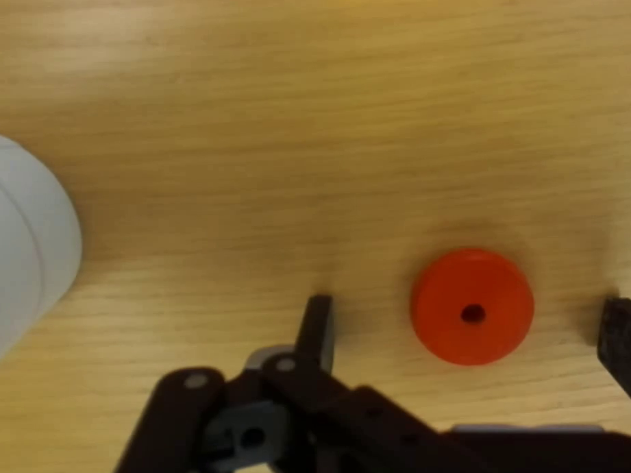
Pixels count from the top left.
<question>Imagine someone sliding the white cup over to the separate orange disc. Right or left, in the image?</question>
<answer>right</answer>
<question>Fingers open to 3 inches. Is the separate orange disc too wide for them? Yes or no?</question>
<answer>No</answer>
